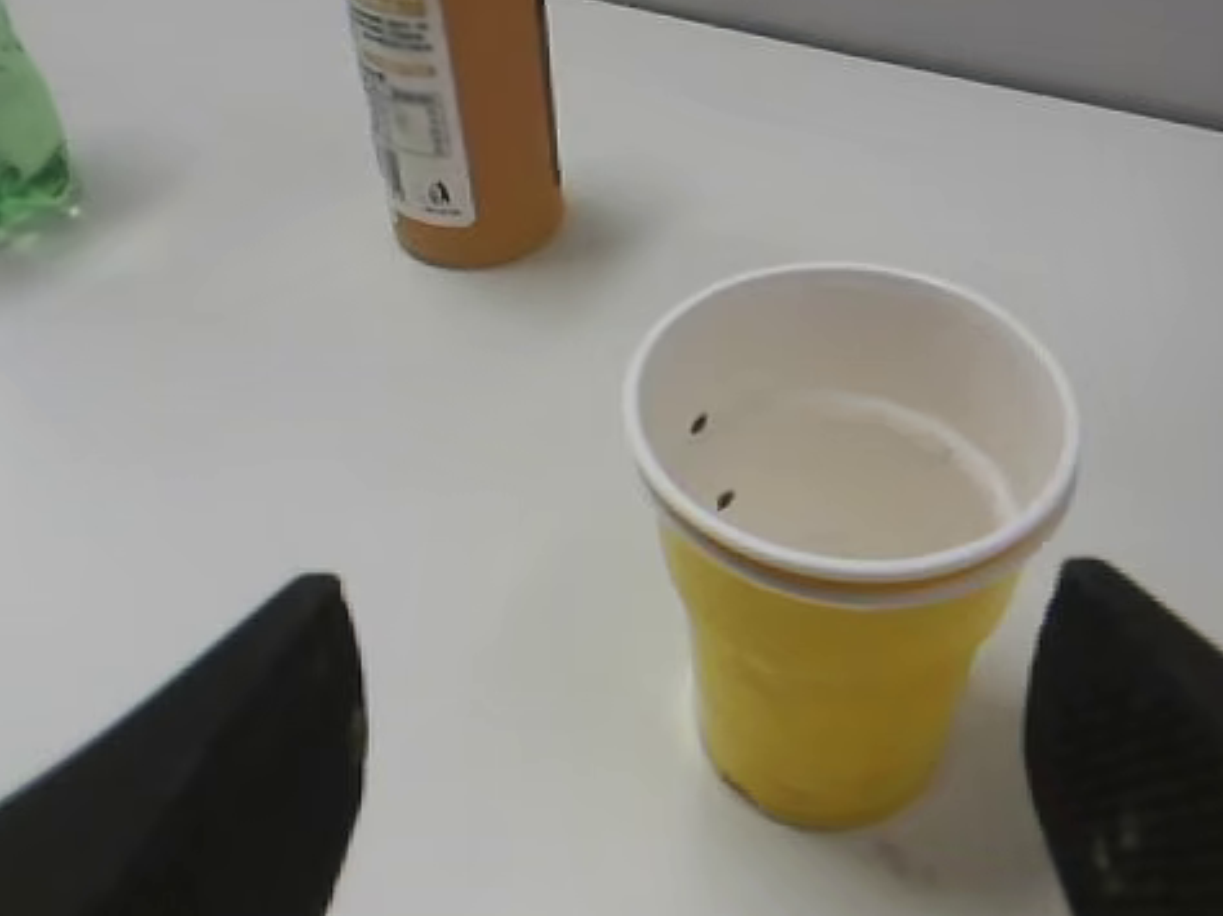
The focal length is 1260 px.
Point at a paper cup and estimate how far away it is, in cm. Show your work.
Pixel: (852, 434)
Opposite edges: (813, 267), (936, 763)
Size in pixels = sqrt((936 - 813)^2 + (763 - 267)^2) = 511 px
Actual size: about 9.2 cm
Depth = focal length * actual size / size in pixels = 1260 * 9.2 / 511 = 22.7 cm
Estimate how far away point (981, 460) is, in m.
0.219
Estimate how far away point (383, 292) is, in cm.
35.3
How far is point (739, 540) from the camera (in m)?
0.174
